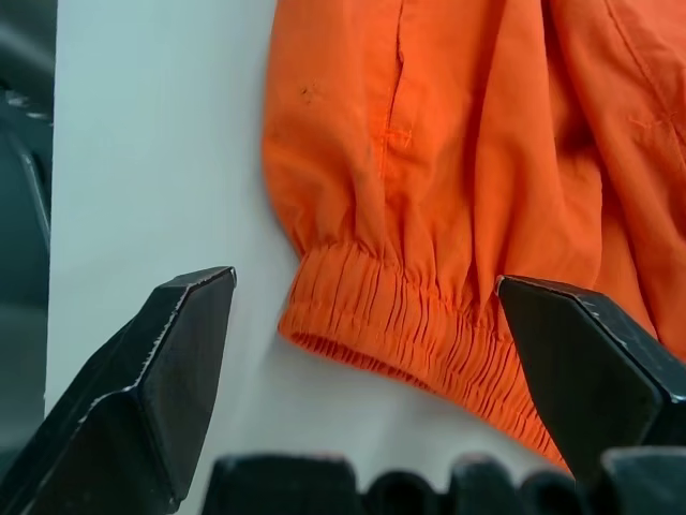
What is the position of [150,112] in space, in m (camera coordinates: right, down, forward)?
(-0.058, -0.044, 0.129)

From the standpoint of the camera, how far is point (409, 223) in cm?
11.5

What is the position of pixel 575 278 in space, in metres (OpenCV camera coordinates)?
(0.063, 0.006, 0.111)

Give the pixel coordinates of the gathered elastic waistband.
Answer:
(407, 323)

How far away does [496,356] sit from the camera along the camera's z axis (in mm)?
114

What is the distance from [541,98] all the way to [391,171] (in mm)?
49

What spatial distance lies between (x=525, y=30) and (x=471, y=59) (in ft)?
0.057

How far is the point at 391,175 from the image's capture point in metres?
0.118

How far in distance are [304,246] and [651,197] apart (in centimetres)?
10.3

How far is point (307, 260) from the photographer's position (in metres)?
0.114

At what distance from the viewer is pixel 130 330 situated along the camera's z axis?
0.216 feet

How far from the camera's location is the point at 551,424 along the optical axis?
80 mm

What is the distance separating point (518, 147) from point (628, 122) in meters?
0.038

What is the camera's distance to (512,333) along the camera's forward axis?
9.4 cm

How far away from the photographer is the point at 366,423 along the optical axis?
0.390 feet
